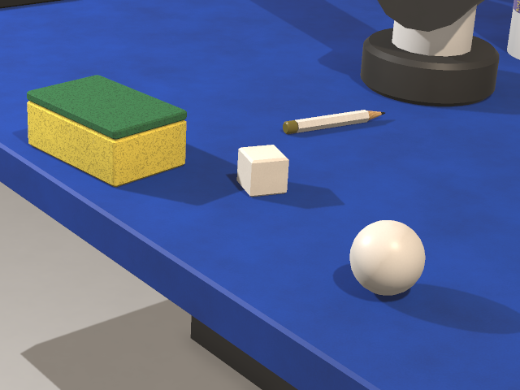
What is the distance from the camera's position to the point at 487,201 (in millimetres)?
732

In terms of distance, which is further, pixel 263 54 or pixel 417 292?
pixel 263 54

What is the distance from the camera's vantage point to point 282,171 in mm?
717

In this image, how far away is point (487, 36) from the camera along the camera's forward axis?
1086 millimetres

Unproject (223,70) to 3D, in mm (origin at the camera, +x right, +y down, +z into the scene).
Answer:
(-30, -103, 950)

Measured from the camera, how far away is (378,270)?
1.934ft

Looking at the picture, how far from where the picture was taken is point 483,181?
76.1 centimetres

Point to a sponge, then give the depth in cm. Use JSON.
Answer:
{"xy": [106, 129], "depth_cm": 70.8}

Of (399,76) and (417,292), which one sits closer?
(417,292)

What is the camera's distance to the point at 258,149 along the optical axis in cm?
72.6

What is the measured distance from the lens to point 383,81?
902 millimetres

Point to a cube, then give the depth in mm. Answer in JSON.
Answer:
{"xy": [262, 171], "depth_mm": 712}

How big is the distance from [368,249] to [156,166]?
197 mm

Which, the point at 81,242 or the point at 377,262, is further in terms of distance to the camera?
the point at 81,242

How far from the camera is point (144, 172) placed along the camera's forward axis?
0.732m

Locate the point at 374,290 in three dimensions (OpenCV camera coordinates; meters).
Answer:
(0.060, 0.050, 0.600)

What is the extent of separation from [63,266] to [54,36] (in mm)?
1314

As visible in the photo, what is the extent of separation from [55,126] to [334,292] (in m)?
0.240

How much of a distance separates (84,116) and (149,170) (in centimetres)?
5.3
